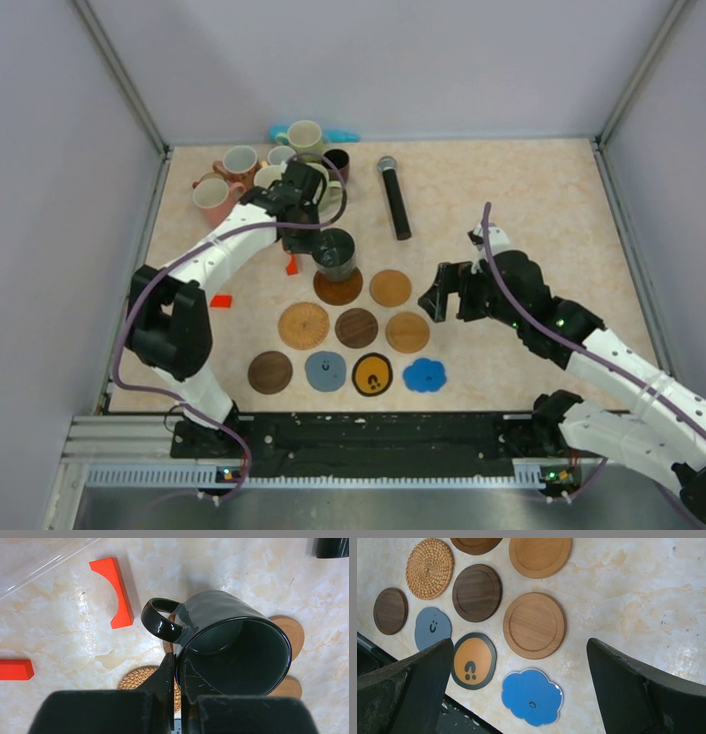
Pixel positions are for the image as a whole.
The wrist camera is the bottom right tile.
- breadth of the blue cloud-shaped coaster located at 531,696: 88 mm
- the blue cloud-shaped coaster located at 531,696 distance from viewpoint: 302 mm
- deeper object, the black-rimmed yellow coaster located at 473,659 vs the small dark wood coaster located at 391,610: the small dark wood coaster
